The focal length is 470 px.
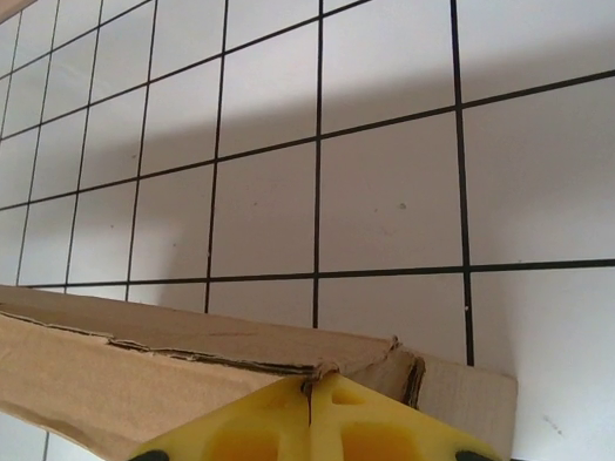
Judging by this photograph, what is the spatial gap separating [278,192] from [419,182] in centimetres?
10.8

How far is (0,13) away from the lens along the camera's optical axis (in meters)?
0.710

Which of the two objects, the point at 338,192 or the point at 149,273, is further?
the point at 149,273

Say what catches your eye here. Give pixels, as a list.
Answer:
- box [78,368]

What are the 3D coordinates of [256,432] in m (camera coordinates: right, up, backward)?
(-0.008, -0.031, -0.070)

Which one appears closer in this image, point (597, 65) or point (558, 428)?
point (558, 428)

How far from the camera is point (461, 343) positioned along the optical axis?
25.9cm

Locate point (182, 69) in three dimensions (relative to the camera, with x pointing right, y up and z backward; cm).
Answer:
(-11.8, 15.2, -43.5)

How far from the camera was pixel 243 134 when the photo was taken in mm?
377

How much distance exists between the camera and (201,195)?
1.278 ft

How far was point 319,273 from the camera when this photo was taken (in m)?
0.315

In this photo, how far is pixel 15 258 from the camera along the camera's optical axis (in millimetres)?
535

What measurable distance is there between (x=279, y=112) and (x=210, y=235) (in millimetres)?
113

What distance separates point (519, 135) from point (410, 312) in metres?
0.119

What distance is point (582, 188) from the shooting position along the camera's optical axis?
0.242 meters

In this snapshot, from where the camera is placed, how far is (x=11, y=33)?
0.660m

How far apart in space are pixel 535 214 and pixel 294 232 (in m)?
0.156
